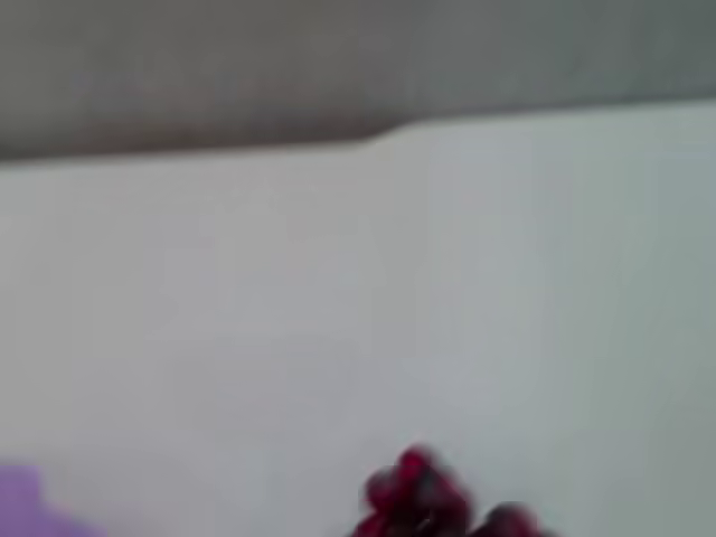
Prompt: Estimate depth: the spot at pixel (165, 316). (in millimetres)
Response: 445

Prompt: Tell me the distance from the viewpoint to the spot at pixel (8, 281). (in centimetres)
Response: 49.4

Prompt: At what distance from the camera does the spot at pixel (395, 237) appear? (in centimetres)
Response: 46.9

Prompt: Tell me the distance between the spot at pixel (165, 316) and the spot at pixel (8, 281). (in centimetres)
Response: 13.8

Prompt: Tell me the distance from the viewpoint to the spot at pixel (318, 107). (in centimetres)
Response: 53.8

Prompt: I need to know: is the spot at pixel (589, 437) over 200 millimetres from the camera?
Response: yep

